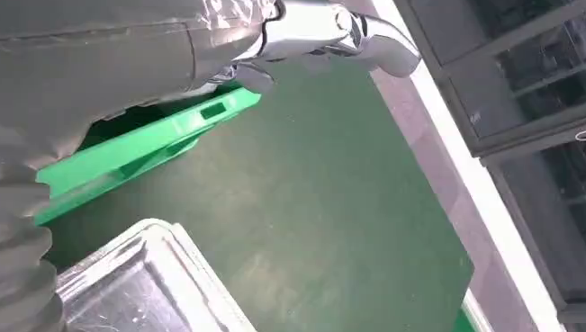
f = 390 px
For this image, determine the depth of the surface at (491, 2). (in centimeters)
215
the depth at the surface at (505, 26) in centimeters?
216
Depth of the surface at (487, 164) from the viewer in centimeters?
251
